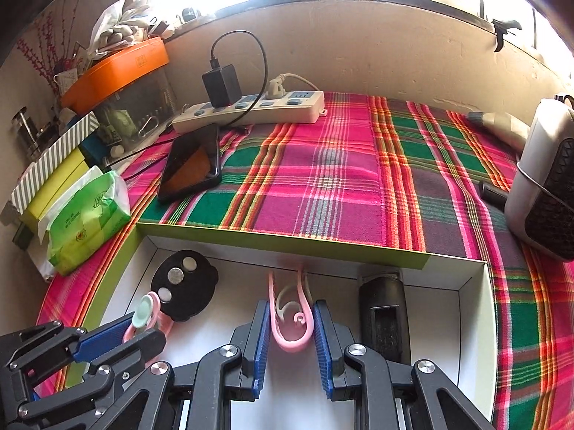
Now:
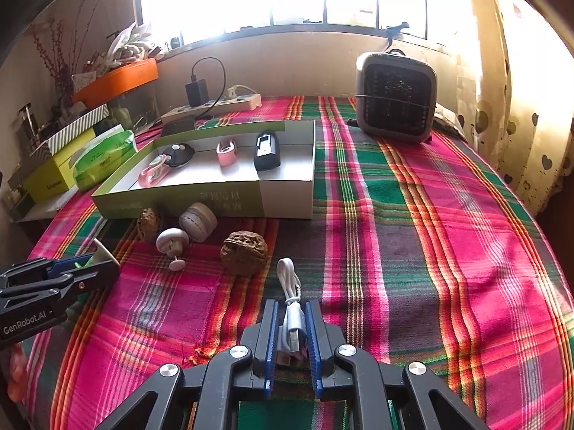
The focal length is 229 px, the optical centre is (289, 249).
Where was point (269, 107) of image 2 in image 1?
[342, 121]
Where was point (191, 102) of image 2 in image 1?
[213, 101]
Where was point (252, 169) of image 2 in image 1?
hidden
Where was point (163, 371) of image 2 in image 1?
on the gripper
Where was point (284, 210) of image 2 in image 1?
out of view
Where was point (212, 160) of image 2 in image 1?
hidden
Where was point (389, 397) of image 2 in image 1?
on the gripper
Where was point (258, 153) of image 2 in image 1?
hidden
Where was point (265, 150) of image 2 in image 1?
hidden
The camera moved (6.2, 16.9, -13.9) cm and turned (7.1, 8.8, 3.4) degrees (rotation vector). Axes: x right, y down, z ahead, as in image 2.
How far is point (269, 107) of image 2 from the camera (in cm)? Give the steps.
Same point in image 1: (342, 121)
Lens distortion: too large to triangulate
Estimated depth ≈ 42.9 cm
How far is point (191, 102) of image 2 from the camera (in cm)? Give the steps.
Same point in image 1: (213, 101)
Lens distortion: too large to triangulate
Estimated depth ≈ 43.9 cm
